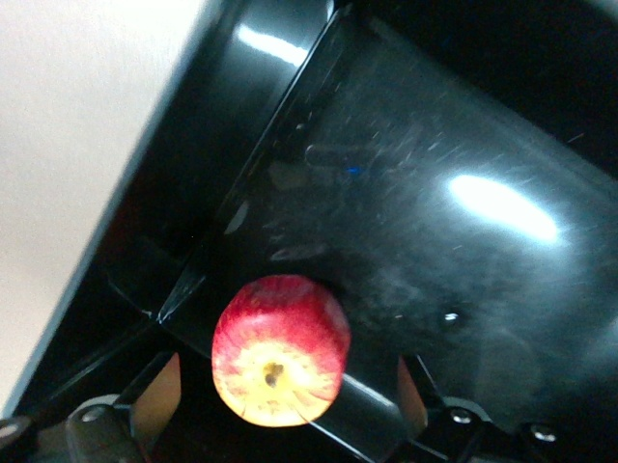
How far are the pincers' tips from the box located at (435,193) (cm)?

12.5cm

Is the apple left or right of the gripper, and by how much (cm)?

left 0.4cm

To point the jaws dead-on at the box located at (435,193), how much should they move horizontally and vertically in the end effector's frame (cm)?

right 7.9cm, up 8.2cm

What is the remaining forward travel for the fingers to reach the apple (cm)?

0.7cm

